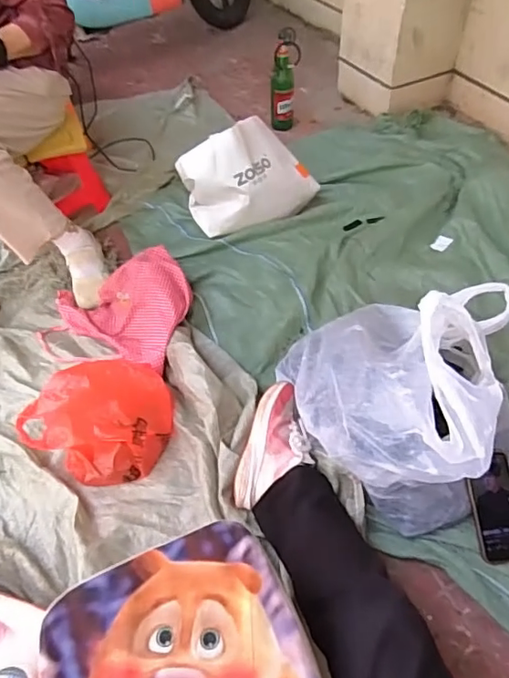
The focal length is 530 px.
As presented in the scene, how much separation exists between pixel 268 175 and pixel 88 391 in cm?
69.4

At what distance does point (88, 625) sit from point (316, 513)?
336mm

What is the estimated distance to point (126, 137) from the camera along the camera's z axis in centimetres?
177.4

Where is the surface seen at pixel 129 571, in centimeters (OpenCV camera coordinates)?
(-14.3, 26.6, 60.8)

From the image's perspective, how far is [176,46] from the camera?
251.5 cm

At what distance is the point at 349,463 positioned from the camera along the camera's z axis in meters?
0.826

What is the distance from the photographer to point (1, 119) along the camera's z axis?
1.186 meters

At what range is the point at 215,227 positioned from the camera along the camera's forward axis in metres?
1.366

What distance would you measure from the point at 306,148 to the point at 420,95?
423 mm

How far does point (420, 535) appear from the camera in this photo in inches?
32.97

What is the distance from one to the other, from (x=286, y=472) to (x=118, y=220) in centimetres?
93.6

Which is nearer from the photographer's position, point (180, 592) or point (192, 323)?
point (180, 592)

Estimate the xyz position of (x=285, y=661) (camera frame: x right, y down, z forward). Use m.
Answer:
(0.031, 0.325, 0.538)

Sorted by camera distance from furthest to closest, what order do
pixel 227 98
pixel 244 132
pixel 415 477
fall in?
pixel 227 98, pixel 244 132, pixel 415 477

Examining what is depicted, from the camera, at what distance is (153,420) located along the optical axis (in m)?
0.976

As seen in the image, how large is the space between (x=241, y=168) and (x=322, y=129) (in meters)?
0.617

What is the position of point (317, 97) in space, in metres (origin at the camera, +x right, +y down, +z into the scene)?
(0.230, -0.877, 1.932)

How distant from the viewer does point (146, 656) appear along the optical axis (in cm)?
55.6

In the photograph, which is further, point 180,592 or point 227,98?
point 227,98

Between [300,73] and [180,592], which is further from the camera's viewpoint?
[300,73]

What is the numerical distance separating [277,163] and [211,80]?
3.532 ft

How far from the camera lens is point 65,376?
36.35 inches

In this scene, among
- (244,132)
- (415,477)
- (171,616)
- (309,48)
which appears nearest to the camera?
(171,616)
